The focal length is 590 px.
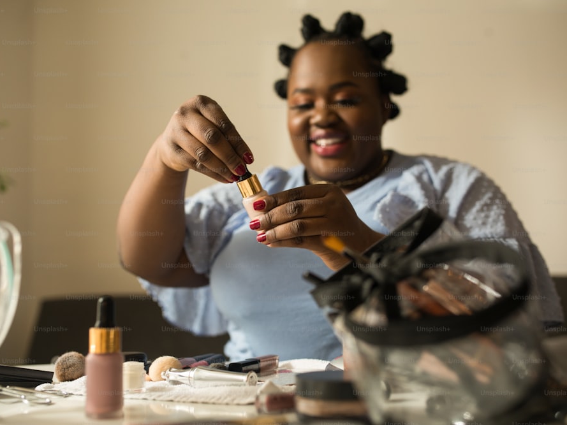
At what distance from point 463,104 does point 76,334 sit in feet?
4.45

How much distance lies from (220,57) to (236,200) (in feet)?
3.32

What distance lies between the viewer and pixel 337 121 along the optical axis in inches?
36.8

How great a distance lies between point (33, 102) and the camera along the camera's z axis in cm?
199

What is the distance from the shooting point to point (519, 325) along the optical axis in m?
0.31

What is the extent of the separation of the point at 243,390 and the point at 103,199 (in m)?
1.60

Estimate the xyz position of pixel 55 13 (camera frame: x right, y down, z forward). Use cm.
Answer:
(-79, -69, 201)

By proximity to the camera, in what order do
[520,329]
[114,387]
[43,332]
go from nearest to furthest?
[520,329], [114,387], [43,332]

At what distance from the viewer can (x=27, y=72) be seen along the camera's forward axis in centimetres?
199

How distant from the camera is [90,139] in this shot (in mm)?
1978

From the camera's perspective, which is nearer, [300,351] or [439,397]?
[439,397]

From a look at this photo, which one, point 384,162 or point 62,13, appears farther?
point 62,13

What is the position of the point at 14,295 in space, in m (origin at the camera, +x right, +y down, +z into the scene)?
(-0.21, 0.06, 0.44)

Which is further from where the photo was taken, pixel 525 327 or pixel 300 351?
pixel 300 351

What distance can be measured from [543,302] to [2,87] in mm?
1758

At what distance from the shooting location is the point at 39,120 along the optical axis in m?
2.00

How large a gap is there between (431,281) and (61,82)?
1923mm

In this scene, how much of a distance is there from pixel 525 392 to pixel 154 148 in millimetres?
597

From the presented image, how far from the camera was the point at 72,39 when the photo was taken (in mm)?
1997

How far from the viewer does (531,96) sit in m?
1.82

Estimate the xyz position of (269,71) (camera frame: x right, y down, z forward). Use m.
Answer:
(-0.05, -0.45, 1.87)

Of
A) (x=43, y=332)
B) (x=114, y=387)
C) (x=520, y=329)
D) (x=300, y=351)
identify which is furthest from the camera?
(x=43, y=332)

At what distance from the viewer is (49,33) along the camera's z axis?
201 cm
